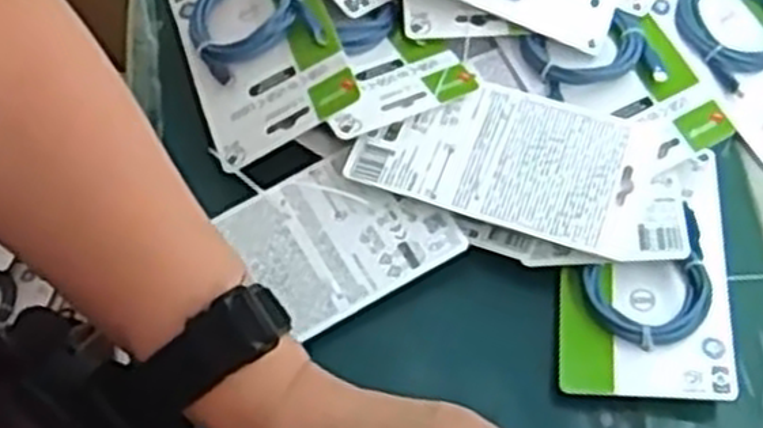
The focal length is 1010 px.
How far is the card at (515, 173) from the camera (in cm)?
63.7
